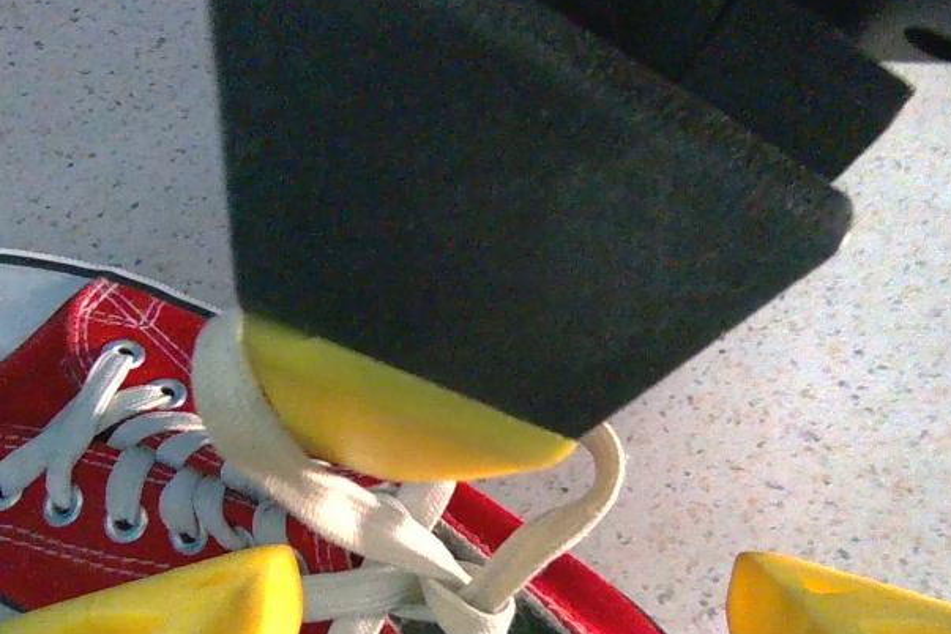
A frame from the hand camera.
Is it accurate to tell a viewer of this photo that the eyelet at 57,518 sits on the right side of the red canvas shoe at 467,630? No
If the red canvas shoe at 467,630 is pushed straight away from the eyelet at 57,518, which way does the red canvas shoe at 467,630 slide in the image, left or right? Right
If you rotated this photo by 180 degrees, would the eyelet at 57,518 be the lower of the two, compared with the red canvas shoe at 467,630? Yes
